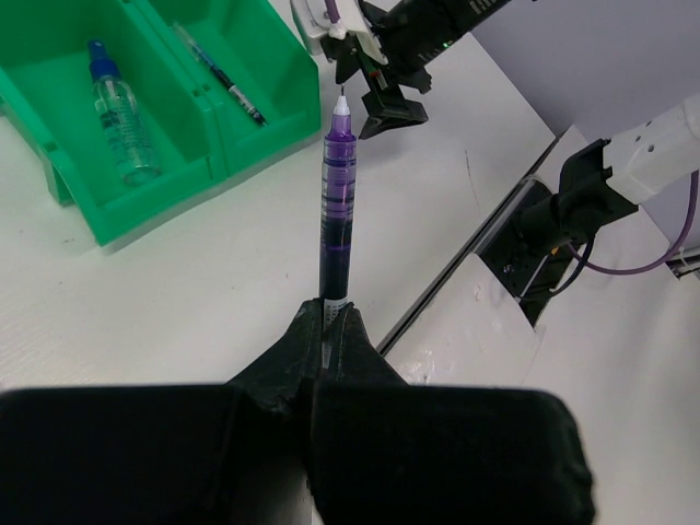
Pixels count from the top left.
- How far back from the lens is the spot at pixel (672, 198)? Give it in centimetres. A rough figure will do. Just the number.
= 70
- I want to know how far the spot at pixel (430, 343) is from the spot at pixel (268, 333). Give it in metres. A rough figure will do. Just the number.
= 0.17
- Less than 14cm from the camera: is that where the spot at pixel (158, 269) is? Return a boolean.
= False
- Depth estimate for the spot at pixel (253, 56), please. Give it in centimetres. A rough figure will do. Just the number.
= 44
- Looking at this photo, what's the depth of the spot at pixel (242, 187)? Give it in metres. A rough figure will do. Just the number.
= 0.41
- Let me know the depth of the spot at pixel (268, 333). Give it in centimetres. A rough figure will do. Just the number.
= 38
